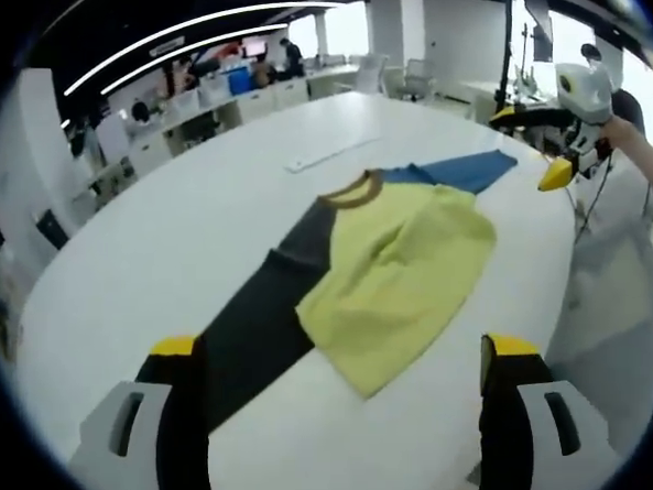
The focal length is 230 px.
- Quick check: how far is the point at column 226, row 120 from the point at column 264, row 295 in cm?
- 272 cm
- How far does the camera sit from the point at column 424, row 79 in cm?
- 264 cm
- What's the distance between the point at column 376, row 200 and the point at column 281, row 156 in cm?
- 31 cm
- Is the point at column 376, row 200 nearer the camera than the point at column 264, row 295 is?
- Nope
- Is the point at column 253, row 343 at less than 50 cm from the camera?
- Yep
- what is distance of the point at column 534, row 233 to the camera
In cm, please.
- 29 cm
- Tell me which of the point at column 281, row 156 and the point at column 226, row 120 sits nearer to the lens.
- The point at column 281, row 156
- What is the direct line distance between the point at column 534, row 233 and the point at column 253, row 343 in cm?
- 48 cm
